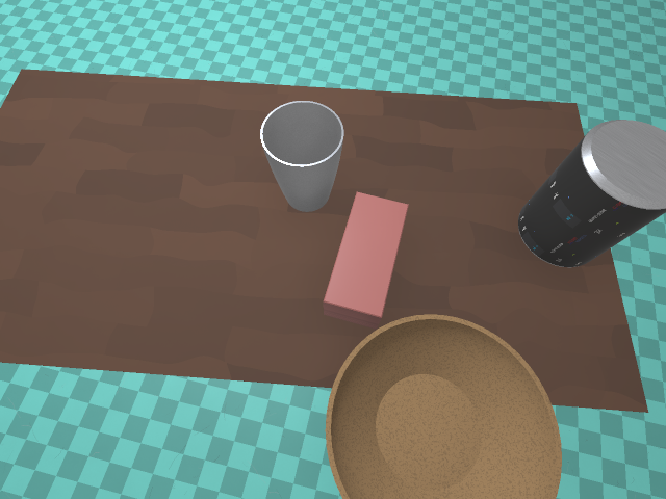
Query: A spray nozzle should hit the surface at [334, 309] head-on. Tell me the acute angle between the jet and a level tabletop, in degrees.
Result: 1
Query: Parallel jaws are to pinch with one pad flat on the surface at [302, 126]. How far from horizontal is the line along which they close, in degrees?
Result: 6
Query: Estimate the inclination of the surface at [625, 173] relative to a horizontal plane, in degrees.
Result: 0
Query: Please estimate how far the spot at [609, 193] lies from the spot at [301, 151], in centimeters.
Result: 24
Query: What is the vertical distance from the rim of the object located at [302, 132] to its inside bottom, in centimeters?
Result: 8
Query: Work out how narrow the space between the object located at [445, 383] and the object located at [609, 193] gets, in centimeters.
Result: 10
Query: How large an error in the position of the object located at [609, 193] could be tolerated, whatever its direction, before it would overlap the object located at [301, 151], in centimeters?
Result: 17
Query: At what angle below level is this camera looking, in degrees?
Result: 66
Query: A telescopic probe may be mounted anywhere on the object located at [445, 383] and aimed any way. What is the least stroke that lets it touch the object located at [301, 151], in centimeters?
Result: 12
